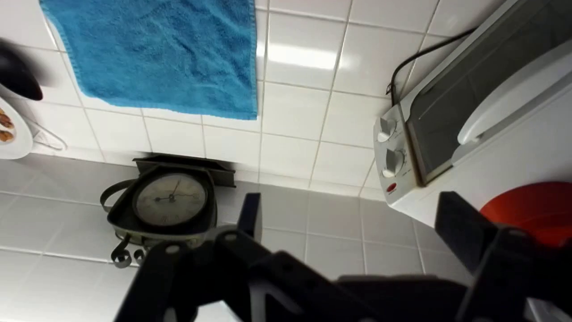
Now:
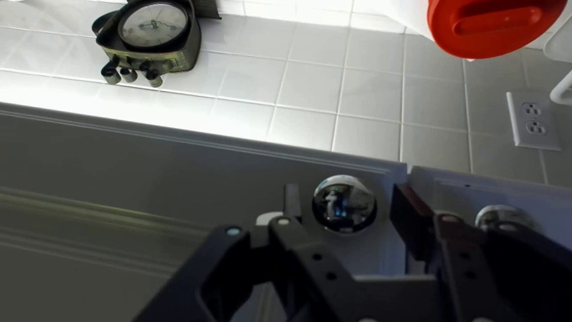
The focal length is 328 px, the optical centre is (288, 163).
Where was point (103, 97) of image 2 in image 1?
[106, 281]
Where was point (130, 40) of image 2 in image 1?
[145, 216]
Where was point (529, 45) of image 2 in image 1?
hidden
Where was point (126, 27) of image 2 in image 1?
[140, 201]
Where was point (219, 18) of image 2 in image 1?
[233, 186]
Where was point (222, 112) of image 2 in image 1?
hidden
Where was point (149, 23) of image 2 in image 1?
[167, 197]
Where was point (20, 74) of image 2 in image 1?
[2, 252]
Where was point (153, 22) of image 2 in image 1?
[170, 196]
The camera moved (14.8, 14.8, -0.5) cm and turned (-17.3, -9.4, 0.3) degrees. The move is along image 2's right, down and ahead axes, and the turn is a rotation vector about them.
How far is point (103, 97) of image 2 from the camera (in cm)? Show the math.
Match in image 1: (106, 281)
Lens distortion: small
With the camera's turn undone = (106, 281) rotated by (17.3, 9.4, -0.3) degrees = (179, 173)
Disparity in x = 179 − 103 = 76 px
Pixels from centre = 179 − 288 = -109 px
Depth = (focal length × move right − pixels from centre × move ahead) ÷ disparity = (328 × 14.8 − (-109) × (-0.5)) ÷ 76 = (4854.4 − 54.5) ÷ 76 = 4799.9 ÷ 76 = 63.2 cm
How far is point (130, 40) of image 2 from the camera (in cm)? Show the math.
Match in image 1: (145, 216)
Lens distortion: small
With the camera's turn undone = (145, 216) rotated by (17.3, 9.4, -0.3) degrees = (206, 116)
Disparity in x = 206 − 130 = 76 px
Pixels from centre = 206 − 288 = -82 px
Depth = (focal length × move right − pixels from centre × move ahead) ÷ disparity = (328 × 14.8 − (-82) × (-0.5)) ÷ 76 = (4854.4 − 41) ÷ 76 = 4813.4 ÷ 76 = 63.3 cm
